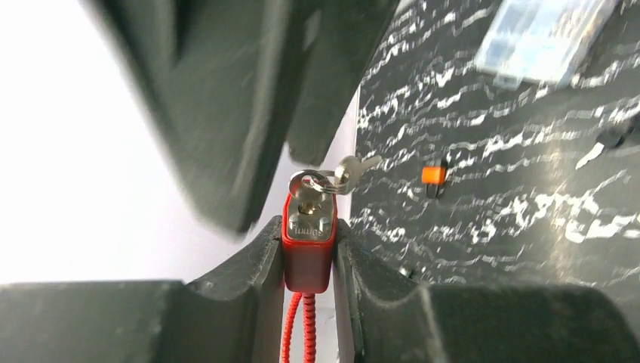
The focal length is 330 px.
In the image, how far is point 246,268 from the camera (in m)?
0.086

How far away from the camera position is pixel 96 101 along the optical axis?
0.615 m

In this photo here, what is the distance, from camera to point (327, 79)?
0.118 m

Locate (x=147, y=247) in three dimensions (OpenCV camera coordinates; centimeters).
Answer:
(-32.4, 12.2, 63.2)

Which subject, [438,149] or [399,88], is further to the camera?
[399,88]

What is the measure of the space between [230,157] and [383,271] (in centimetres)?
4.9

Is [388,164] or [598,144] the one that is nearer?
[598,144]

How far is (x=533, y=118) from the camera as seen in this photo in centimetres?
45.4

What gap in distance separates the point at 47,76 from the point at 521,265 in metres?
0.832

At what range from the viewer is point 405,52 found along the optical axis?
73.9 cm

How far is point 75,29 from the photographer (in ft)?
1.985

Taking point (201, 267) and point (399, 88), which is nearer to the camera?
point (201, 267)

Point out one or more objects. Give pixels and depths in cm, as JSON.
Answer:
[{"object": "red padlock", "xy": [308, 261], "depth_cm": 11.2}]

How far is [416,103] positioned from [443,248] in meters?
0.306

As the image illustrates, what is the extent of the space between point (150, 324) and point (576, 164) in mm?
500

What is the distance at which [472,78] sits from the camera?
561mm

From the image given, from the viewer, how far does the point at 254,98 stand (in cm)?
6.1

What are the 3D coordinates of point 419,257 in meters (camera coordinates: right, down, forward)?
(0.193, 0.133, 0.599)
